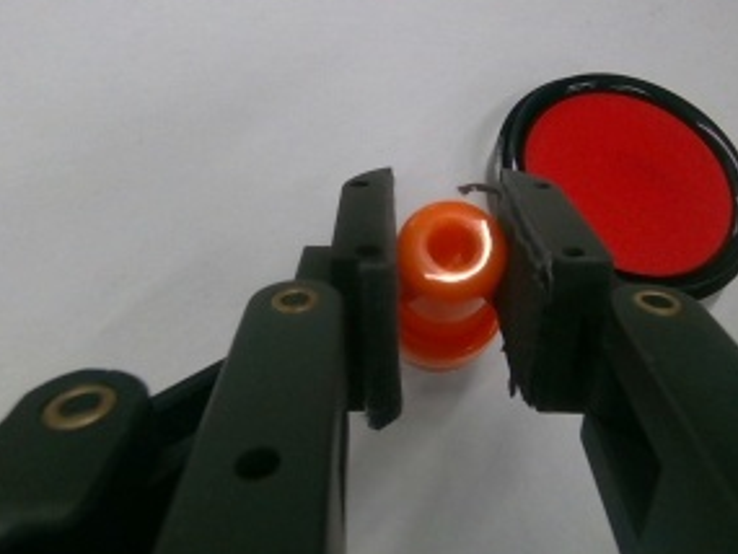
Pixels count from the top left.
camera-to-small orange stamp at pixel 451,254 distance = 10.4 centimeters
distance from camera to pixel 27,254 = 12.8 centimeters
pixel 529,410 range from camera = 12.2 centimeters
